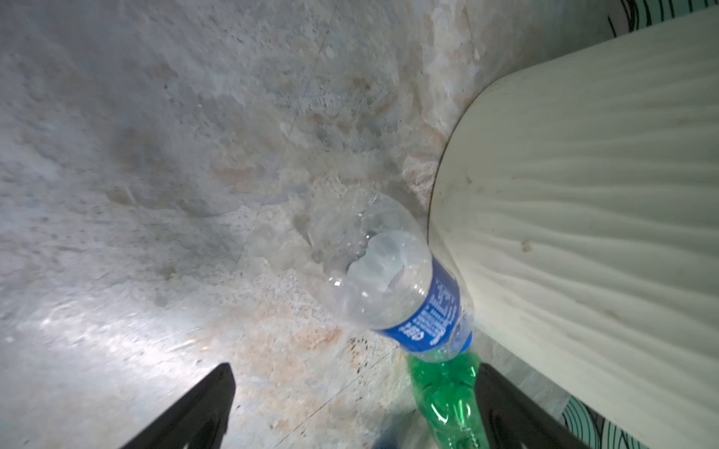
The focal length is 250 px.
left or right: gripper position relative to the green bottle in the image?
left
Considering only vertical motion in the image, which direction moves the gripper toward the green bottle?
down
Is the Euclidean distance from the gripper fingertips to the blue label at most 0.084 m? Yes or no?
yes
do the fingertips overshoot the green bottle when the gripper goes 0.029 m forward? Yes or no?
no
